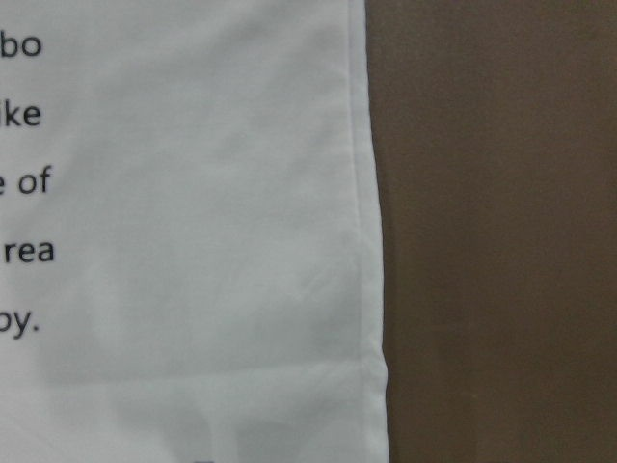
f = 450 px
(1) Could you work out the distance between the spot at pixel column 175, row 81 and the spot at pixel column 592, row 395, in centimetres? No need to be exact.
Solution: That's roughly 17 cm.
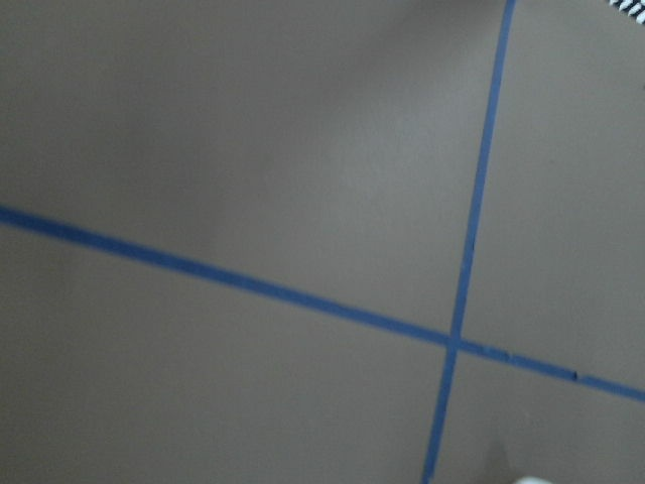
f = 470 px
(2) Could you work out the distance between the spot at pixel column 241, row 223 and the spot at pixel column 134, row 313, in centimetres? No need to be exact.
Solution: That's roughly 8 cm.
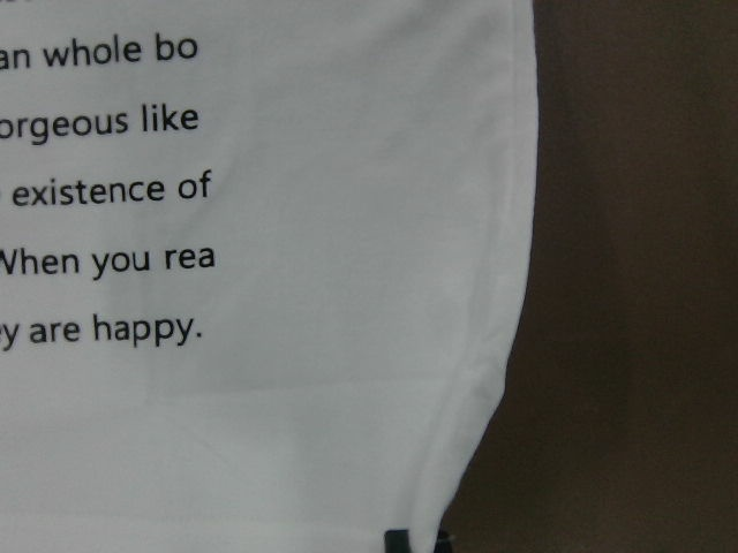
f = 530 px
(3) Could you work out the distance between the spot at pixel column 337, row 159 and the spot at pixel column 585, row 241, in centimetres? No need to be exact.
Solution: That's roughly 8 cm.
